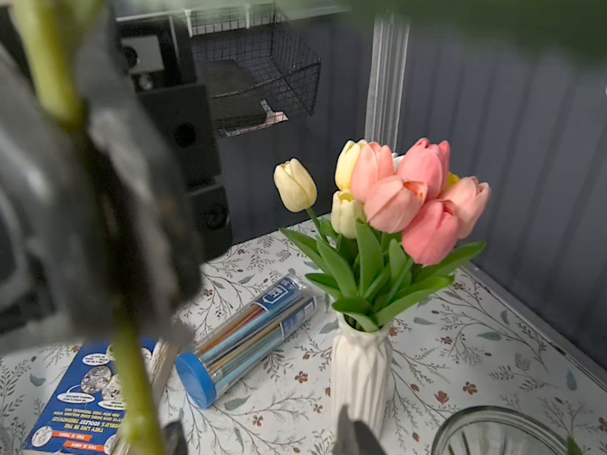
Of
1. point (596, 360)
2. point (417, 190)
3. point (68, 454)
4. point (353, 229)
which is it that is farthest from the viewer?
point (596, 360)

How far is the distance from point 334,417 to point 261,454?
9.4cm

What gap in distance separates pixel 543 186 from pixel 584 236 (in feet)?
0.248

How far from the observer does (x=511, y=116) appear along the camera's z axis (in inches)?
24.02

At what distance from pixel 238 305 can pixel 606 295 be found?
1.620 feet

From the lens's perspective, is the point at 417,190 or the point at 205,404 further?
the point at 205,404

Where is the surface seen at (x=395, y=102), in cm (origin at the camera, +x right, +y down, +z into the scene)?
(16.2, -21.5, 79.5)

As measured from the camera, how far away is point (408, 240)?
1.041 ft

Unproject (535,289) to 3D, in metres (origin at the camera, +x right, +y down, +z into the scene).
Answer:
(0.338, 0.082, 0.678)

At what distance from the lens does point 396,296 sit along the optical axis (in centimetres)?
37.5

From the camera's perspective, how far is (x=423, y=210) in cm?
31.1

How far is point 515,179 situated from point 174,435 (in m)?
0.648

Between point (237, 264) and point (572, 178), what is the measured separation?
505 millimetres

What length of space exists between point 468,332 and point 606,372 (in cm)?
16.8

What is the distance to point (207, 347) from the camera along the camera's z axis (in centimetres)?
55.7

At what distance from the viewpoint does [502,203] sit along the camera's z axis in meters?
0.674

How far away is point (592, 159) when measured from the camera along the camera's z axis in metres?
0.544

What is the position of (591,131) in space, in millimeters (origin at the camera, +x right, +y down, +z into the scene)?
(335, -108, 533)

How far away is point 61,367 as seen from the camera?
0.596m

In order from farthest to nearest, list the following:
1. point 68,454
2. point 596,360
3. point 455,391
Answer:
1. point 596,360
2. point 455,391
3. point 68,454

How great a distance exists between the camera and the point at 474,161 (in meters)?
0.691

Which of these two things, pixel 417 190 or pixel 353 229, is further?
pixel 353 229

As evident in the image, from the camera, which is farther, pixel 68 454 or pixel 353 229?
pixel 68 454
